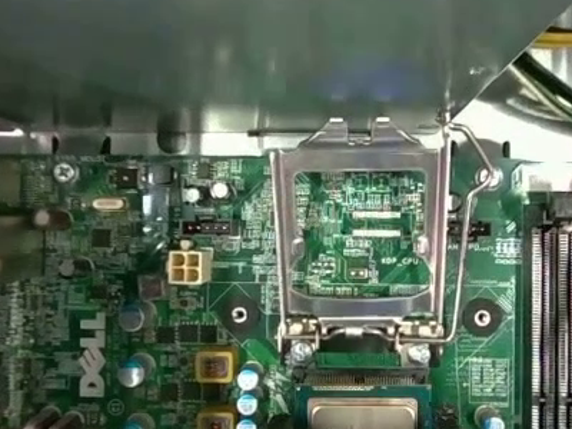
Pixel (230, 206) and the green motherboard at (105, 293): distance in mm? Answer in a sentence. Answer: The distance from pixel (230, 206) to the green motherboard at (105, 293) is 48 mm.
From this vantage point, how far off is the green motherboard at (105, 293) in mm? Answer in a sentence. Answer: Seen from the camera, the green motherboard at (105, 293) lies at a depth of 182 mm.
Estimate how far from the lens pixel (3, 189) is. (Unit: mm) Answer in a sentence. Answer: Pixel (3, 189) sits 176 mm from the camera.
quick q: pixel (382, 213) under 300 mm from the cam? Answer: Yes
Of pixel (282, 116) and pixel (110, 248), is the latter farther from the camera? Answer: Yes
what's the real distance pixel (282, 116) to pixel (518, 403)
(Unit: mm) Answer in a sentence. Answer: The distance separating pixel (282, 116) and pixel (518, 403) is roughly 113 mm.
